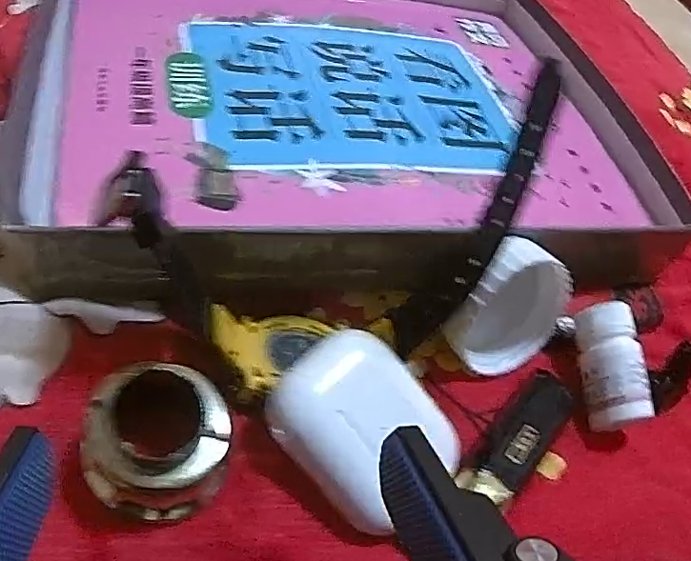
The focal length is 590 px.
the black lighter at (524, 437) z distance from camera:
18.1 centimeters
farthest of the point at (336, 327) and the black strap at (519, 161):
the point at (336, 327)
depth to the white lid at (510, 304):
20.4 centimeters
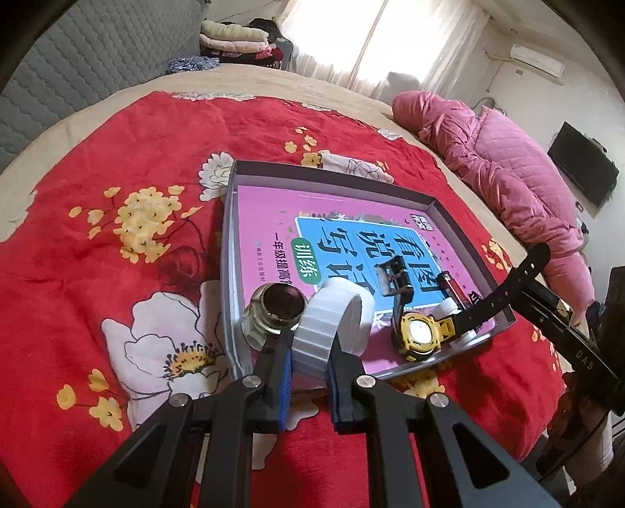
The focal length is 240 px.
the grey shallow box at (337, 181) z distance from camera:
27.9 centimeters
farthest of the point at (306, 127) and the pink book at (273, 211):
the point at (306, 127)
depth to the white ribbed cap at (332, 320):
10.0 centimeters
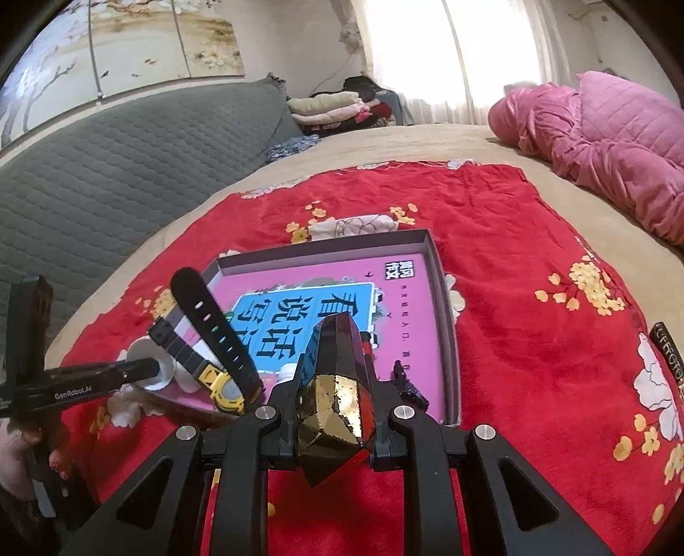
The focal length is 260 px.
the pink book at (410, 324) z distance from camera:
22.0 centimeters
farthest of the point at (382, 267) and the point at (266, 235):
the point at (266, 235)
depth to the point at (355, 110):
151.4 centimeters
